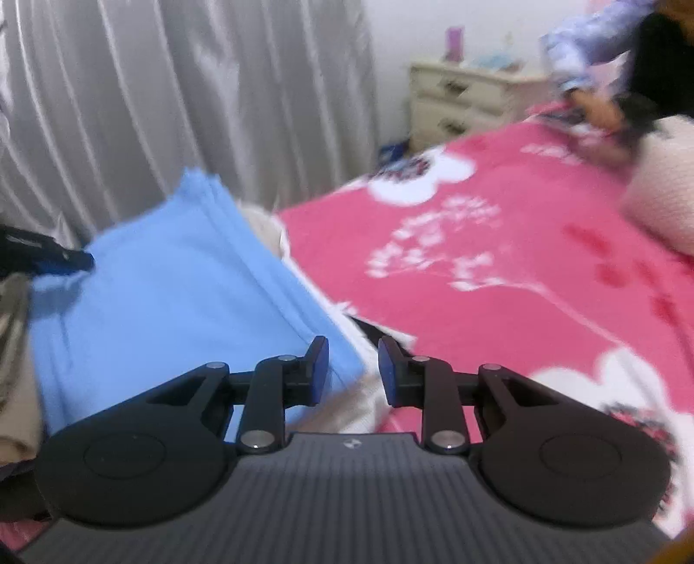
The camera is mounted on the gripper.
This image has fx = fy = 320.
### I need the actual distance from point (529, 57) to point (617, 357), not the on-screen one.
1.542 m.

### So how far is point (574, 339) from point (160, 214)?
0.467 m.

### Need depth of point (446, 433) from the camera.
0.059 m.

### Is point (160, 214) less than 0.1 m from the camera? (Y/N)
N.

